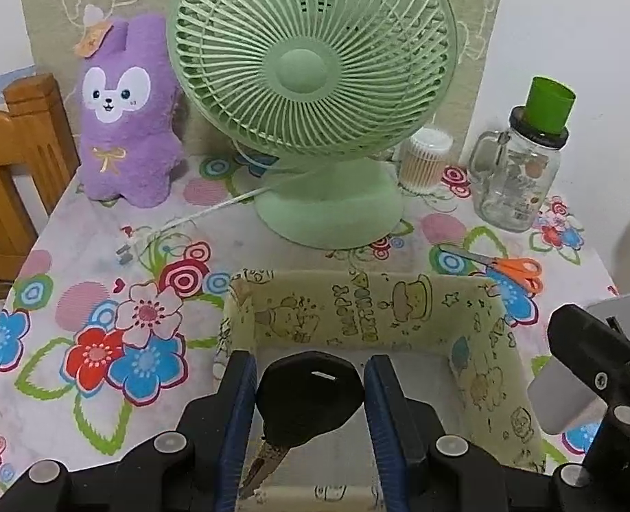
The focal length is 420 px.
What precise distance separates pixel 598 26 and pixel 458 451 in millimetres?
616

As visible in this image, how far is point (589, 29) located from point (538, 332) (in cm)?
41.5

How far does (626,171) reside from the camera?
1.958 feet

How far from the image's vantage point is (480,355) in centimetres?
29.5

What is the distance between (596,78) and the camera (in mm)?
479

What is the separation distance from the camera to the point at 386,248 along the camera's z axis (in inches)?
17.80

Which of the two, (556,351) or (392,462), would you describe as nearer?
(392,462)

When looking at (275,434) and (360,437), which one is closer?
(275,434)

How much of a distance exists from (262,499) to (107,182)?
398mm

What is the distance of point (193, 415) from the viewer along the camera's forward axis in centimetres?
8.5

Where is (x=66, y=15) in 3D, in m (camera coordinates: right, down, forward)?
(-0.305, -0.297, 0.392)

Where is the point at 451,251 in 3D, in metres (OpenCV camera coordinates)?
(0.152, -0.005, 0.455)

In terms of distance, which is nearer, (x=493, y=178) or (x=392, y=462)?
(x=392, y=462)

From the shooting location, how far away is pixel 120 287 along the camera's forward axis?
0.392 meters

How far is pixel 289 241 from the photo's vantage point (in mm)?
452

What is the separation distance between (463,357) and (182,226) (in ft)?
1.060

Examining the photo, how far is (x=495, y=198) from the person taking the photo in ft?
1.531

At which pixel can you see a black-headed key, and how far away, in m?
(309, 400), 0.108 m
